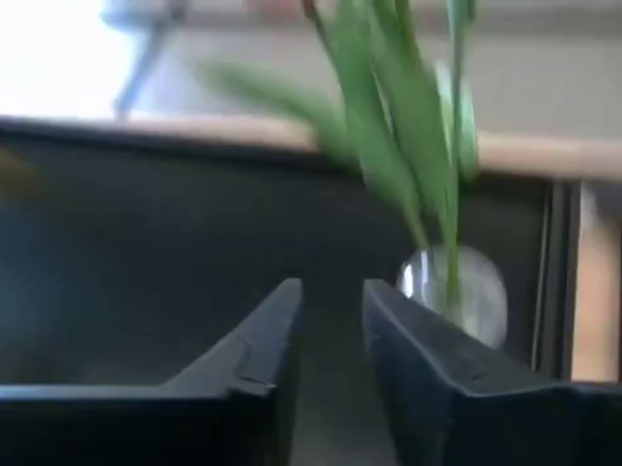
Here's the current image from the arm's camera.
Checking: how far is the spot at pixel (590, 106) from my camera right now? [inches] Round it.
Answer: 50 inches
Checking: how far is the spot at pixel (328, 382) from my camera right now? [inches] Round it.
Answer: 14 inches
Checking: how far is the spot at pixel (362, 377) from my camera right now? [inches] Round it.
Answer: 14 inches
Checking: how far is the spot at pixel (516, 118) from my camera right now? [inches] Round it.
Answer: 52 inches
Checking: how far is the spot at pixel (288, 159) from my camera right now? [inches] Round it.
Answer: 18 inches
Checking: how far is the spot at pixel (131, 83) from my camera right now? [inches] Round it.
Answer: 73 inches
